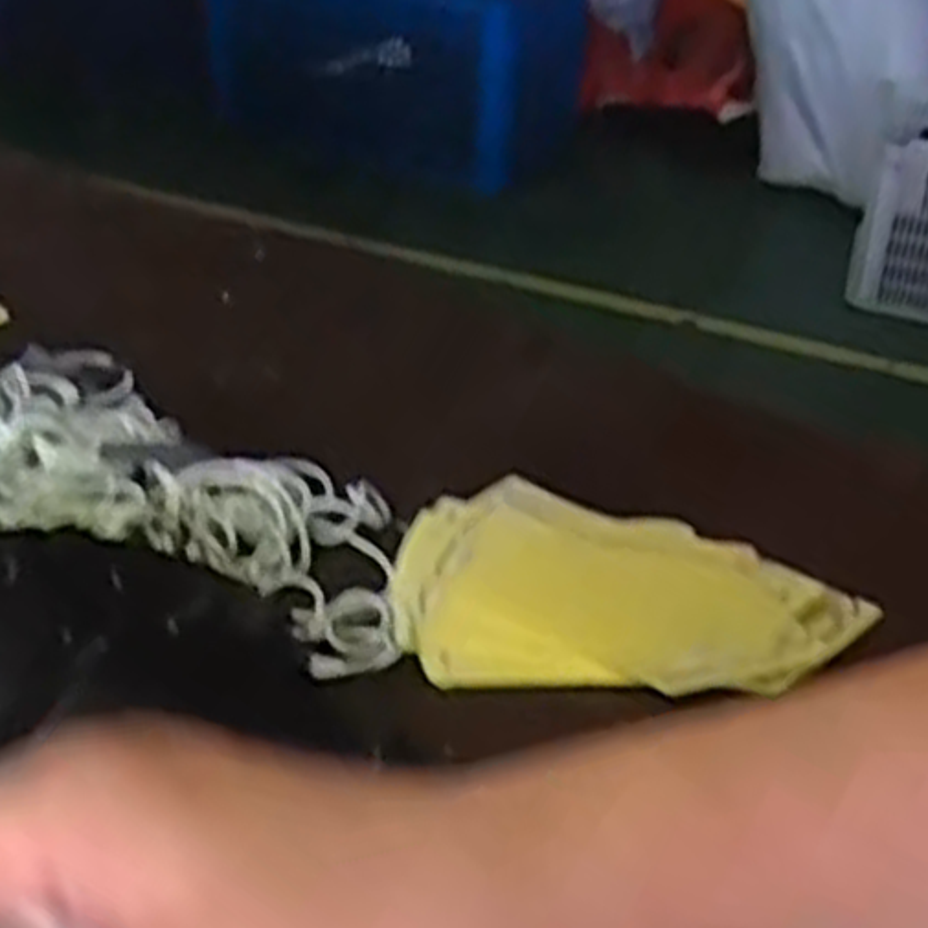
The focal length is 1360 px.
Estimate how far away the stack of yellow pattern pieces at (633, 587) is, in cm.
48.8
